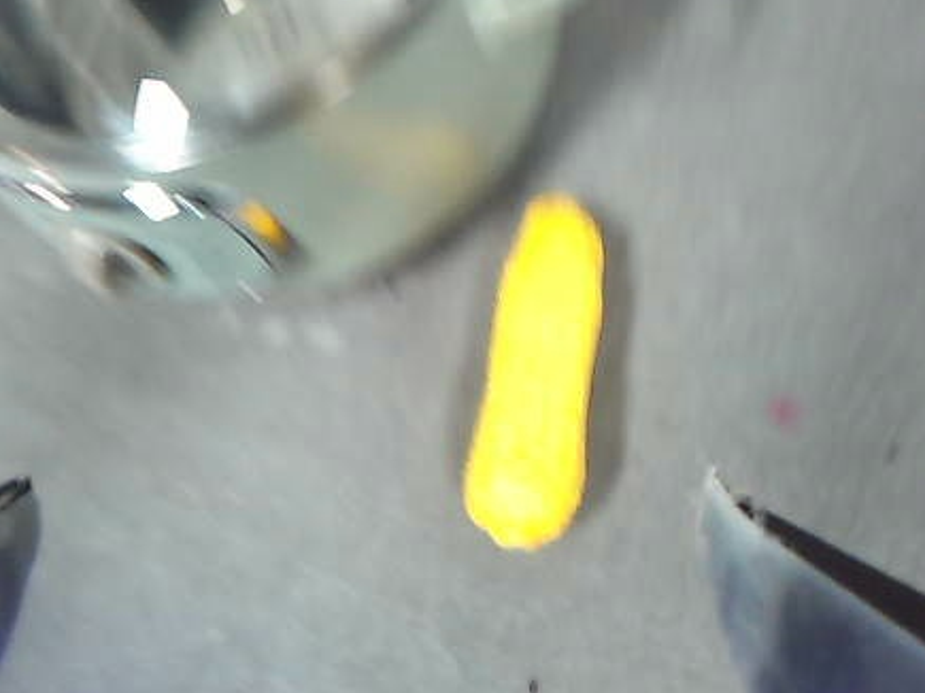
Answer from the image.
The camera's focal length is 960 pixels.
Q1. 10 centimetres of clearance, enough for the corn at pixel (x=541, y=368)?
A1. Yes.

Q2. Looking at this photo, what's the depth of the corn at pixel (x=541, y=368)? Roughly is fine. Spell it out.
A2. Thirty-five centimetres.

Q3. The corn at pixel (x=541, y=368) — how long is it? Roughly is fine. Spell it out.
A3. Fourteen centimetres.

